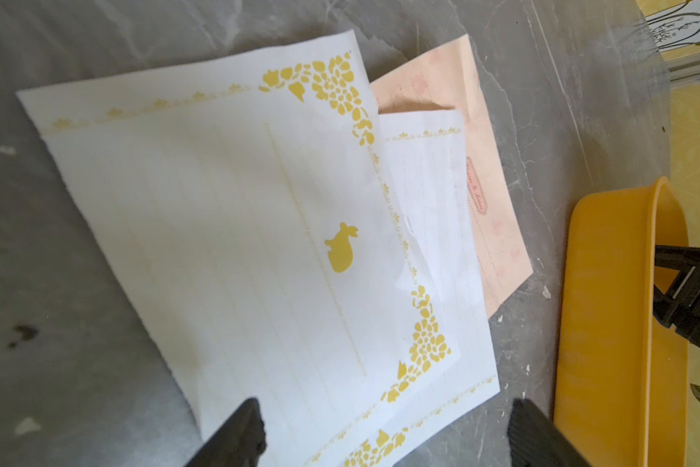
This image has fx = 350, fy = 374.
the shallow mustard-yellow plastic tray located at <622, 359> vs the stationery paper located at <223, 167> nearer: the stationery paper
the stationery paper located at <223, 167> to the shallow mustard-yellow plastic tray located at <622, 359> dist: 27.0 centimeters
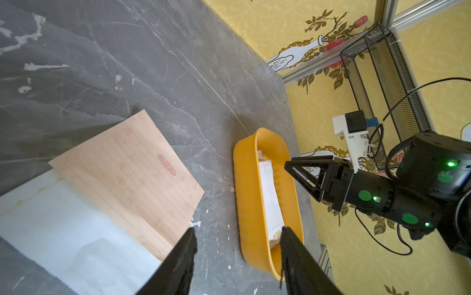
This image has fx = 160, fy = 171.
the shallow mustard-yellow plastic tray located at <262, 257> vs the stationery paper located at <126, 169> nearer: the stationery paper
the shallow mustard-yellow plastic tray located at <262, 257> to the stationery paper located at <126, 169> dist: 21.1 centimeters
